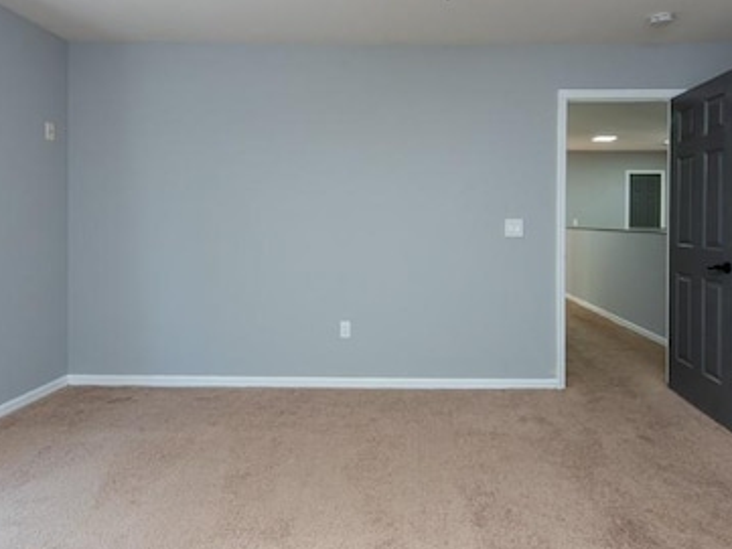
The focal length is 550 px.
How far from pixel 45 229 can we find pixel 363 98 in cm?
225

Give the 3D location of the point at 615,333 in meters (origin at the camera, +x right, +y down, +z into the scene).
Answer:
(2.57, 0.58, 5.57)

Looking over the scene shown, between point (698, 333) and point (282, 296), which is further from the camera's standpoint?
point (282, 296)

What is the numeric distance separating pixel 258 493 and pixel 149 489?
0.48 meters

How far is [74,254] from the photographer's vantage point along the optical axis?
3.99 m

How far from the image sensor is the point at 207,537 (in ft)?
7.14

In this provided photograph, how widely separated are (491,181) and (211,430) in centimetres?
232

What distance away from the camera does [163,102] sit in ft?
12.6

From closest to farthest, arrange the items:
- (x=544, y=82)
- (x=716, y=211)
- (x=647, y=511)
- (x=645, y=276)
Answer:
1. (x=647, y=511)
2. (x=716, y=211)
3. (x=544, y=82)
4. (x=645, y=276)

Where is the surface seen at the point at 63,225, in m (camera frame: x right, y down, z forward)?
(-2.05, -0.36, 3.94)

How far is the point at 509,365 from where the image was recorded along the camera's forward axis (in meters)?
3.83

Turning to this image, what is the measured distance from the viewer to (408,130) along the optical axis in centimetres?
373

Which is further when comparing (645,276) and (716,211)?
(645,276)

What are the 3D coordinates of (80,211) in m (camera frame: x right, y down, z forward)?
(-1.96, -0.46, 3.97)

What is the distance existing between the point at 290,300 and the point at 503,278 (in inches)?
58.4

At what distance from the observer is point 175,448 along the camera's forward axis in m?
2.96

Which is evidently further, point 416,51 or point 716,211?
point 416,51

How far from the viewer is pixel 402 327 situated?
12.7ft

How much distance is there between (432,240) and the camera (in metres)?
3.80

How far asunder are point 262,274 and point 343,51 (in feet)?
5.39

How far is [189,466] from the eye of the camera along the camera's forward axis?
2.76 meters

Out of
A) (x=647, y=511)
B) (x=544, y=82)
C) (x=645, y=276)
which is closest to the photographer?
(x=647, y=511)

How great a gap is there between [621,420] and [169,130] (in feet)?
11.3
